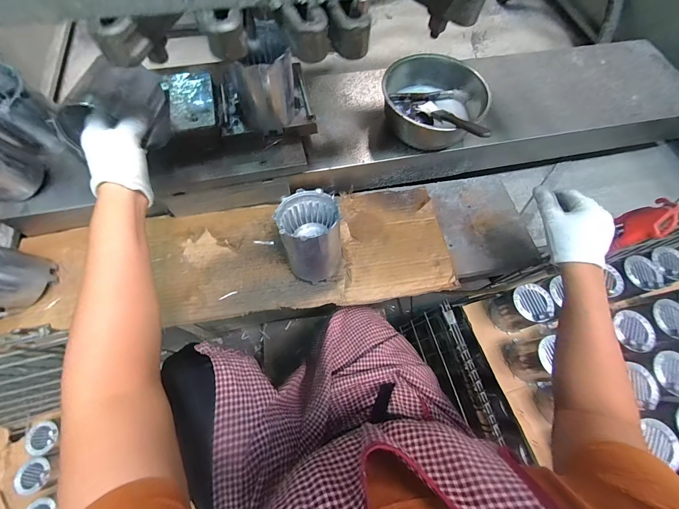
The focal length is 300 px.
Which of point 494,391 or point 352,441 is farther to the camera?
point 494,391

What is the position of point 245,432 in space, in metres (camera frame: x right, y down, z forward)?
(-0.125, 0.236, 0.401)

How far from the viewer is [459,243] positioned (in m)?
0.55

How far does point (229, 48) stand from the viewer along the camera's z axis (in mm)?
242

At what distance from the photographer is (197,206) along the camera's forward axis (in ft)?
1.76

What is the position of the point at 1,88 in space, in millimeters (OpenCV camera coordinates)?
(-535, -263, 478)

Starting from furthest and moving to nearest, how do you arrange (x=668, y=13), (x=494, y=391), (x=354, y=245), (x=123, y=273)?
(x=668, y=13) > (x=494, y=391) > (x=354, y=245) > (x=123, y=273)

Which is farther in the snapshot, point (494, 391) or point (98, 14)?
point (494, 391)

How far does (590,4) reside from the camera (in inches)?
33.34

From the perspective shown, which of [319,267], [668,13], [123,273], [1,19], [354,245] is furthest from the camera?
[668,13]

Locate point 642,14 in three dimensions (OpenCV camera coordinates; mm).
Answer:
(875, -693, 872)

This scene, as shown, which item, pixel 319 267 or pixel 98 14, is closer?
pixel 98 14

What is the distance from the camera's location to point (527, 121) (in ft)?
2.04

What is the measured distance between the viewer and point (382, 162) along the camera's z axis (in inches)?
22.53

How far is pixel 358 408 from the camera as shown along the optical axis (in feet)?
1.69

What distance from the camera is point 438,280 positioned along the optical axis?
1.680ft

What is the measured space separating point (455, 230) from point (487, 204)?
94 millimetres

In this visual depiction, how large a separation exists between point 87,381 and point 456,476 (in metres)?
0.34

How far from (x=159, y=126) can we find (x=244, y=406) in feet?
1.41

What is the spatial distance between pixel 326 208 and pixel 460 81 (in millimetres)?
375

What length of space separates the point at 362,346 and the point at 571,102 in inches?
26.72

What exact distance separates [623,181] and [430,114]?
0.54 m

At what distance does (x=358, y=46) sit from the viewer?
0.25 meters
